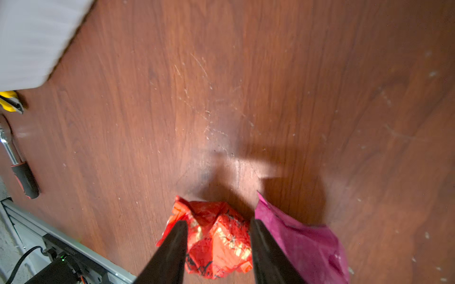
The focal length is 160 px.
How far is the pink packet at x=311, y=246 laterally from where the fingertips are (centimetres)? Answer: 4.4 right
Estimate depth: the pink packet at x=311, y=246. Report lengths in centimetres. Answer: 7.8
